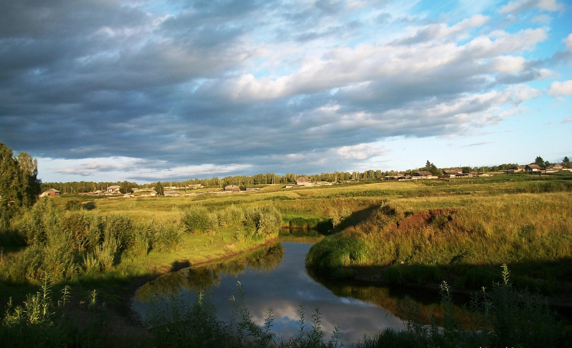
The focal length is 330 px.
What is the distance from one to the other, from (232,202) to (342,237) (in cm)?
3522

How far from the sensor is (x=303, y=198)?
2323 inches

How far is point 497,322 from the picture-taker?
21.3 feet

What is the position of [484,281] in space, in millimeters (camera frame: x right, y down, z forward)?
(8762, 4754, 14688)

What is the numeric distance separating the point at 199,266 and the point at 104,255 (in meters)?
6.74

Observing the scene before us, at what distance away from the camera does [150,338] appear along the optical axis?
24.4 ft

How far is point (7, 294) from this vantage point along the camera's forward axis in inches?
411

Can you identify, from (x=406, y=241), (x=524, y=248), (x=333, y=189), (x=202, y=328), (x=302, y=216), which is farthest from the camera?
(x=333, y=189)

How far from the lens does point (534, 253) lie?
15383mm

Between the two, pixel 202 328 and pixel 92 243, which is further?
pixel 92 243

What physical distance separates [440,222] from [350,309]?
9597 millimetres

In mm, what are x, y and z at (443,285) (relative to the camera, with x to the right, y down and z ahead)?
(6861, 4866, 14469)

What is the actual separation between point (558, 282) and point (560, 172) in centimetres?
7146

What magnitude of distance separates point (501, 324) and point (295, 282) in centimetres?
1278

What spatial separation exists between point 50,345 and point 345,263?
16.3 meters

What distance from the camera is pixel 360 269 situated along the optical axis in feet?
63.0

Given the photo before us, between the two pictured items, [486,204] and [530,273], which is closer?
[530,273]

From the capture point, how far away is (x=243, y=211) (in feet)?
111

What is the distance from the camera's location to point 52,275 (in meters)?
12.5

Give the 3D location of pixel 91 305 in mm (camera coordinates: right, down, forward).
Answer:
(-4575, 3105, 7805)

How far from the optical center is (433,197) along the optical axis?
31328 millimetres

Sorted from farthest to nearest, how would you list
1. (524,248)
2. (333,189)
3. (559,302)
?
1. (333,189)
2. (524,248)
3. (559,302)

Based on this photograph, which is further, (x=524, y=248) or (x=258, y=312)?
(x=524, y=248)
